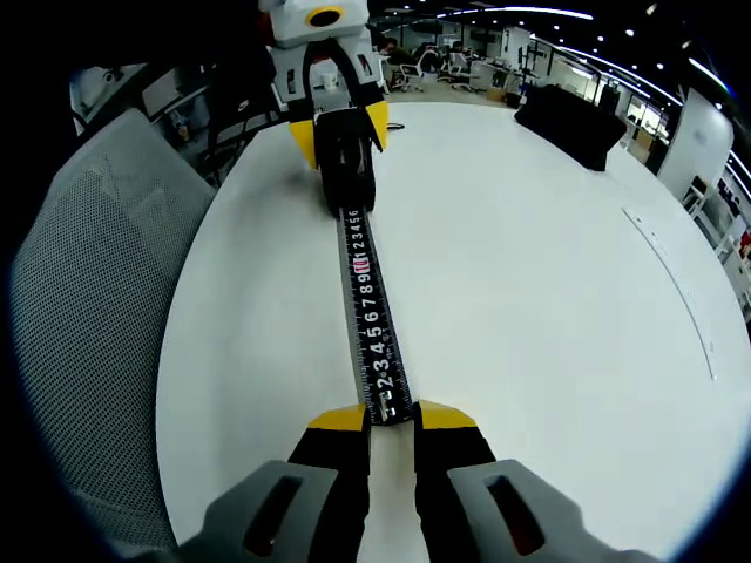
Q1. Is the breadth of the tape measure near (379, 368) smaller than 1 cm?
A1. no

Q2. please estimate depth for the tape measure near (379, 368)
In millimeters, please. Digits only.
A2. 125

